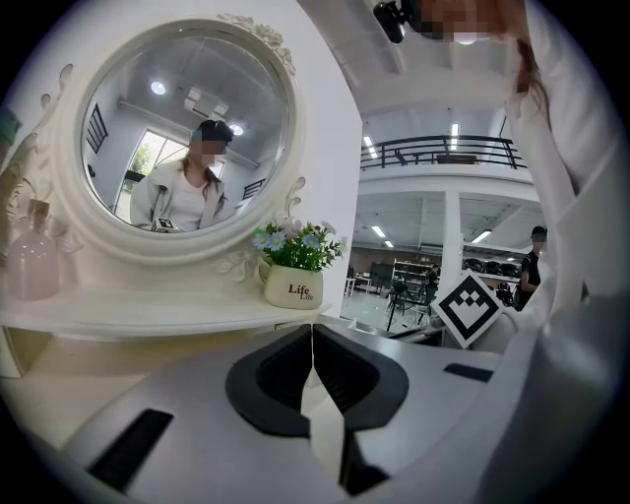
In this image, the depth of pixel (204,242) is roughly 8.6 in.
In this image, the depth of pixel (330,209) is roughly 22.7 in.
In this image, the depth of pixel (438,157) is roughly 84.1 in.
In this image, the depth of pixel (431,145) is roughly 85.8 in.
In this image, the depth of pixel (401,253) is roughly 179.0 in.
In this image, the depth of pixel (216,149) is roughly 9.2 in.
